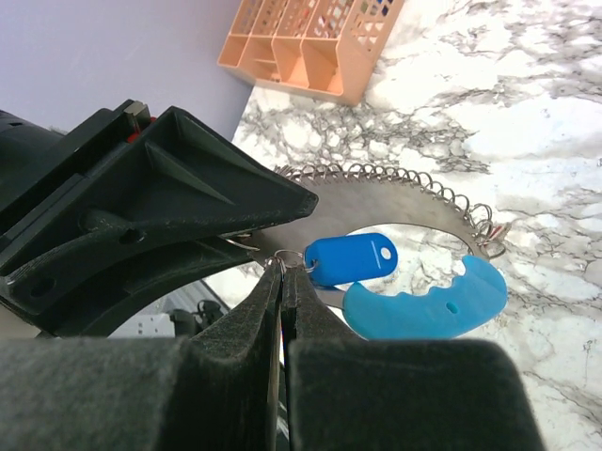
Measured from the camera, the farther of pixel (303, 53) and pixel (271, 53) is pixel (271, 53).
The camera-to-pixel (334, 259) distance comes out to 6.5 in.
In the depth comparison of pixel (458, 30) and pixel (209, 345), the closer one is pixel (209, 345).
